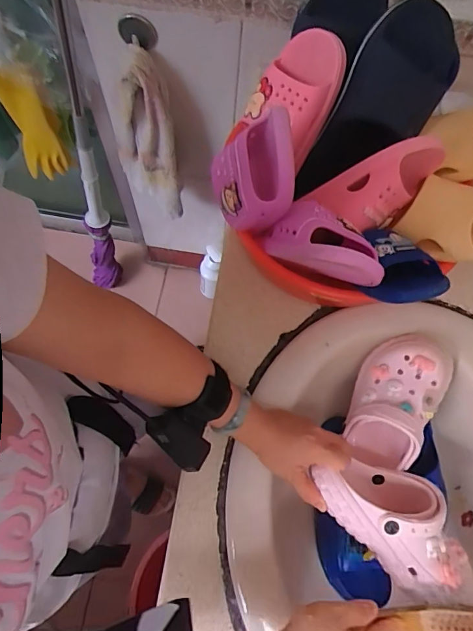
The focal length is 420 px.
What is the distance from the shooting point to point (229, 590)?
478 mm

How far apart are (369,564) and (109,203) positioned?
48.42 inches

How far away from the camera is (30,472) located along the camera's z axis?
0.237 meters

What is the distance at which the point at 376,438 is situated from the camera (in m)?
0.579

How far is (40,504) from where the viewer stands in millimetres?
244

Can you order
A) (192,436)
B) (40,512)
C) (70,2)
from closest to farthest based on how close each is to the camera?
(40,512), (192,436), (70,2)

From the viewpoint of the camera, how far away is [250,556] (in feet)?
1.622

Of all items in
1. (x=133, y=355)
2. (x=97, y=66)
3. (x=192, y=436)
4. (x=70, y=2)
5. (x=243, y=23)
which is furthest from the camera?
(x=97, y=66)

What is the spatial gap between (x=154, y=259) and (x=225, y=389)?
42.10 inches

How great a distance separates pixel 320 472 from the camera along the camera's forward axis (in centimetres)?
47.8

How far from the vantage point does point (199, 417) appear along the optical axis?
1.411ft

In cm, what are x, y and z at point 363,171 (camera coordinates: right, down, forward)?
(14.4, -16.2, 47.2)

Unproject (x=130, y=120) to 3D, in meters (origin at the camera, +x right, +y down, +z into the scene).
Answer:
(-0.186, -0.343, 0.724)

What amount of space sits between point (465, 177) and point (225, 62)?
408 mm

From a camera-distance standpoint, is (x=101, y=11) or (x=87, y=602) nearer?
(x=101, y=11)

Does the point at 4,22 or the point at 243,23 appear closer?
the point at 243,23

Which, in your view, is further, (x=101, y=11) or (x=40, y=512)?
(x=101, y=11)

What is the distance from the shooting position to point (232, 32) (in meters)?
0.610

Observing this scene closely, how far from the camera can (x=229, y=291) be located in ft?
1.956

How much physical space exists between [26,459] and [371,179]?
42.6 cm

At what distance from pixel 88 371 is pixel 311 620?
29.1cm

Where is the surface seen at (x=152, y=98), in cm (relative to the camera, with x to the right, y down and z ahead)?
(-14.2, -36.5, 69.2)

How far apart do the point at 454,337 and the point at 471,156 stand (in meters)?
0.233
